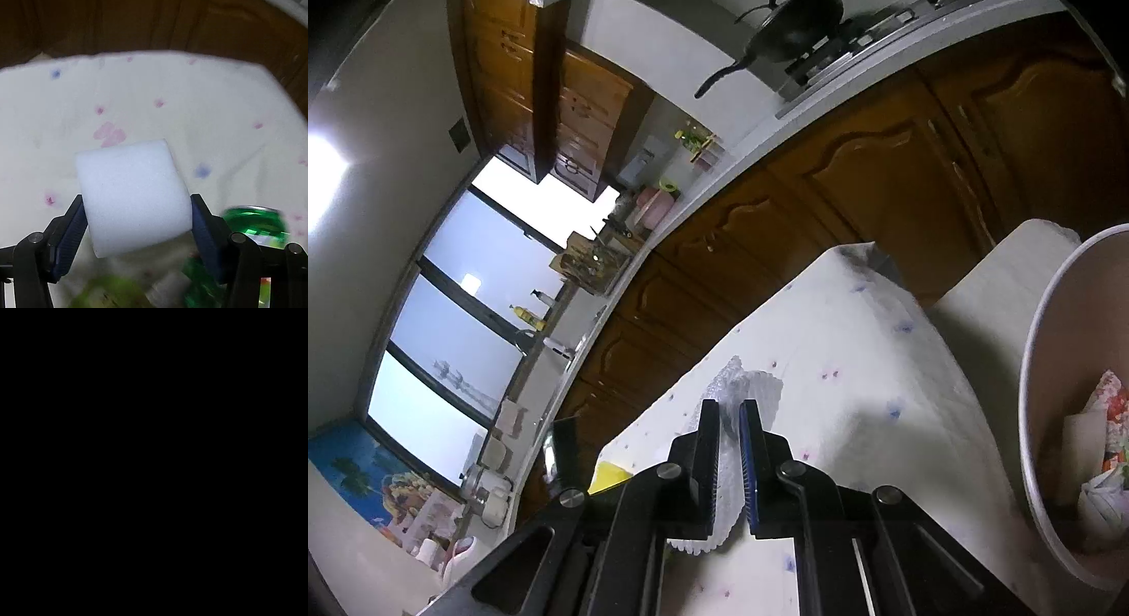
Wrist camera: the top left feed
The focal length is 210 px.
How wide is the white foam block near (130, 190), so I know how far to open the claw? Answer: 5.8 cm
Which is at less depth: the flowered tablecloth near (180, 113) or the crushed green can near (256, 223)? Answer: the crushed green can
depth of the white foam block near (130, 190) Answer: 10.7 cm
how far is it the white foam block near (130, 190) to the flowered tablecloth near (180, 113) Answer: 12.3 cm
